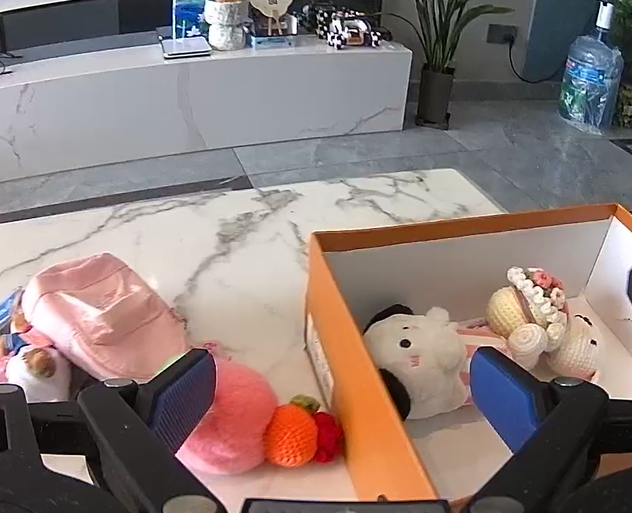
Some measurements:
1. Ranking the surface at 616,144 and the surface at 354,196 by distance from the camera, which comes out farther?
The surface at 616,144.
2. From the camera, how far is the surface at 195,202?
0.61 m.
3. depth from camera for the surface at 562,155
1.80 m.
